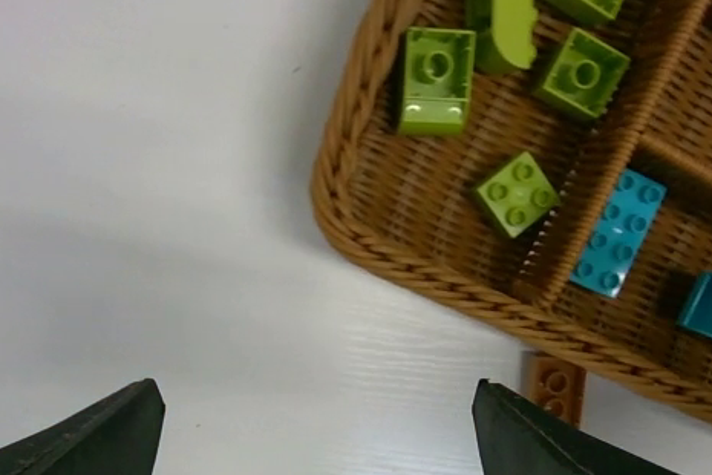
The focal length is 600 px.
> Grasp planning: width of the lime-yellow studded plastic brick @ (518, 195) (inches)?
1.3 in
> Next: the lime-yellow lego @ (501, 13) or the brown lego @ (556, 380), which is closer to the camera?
the lime-yellow lego
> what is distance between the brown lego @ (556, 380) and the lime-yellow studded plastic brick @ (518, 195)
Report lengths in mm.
111 mm
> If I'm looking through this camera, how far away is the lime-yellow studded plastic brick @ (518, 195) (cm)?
29.8 cm
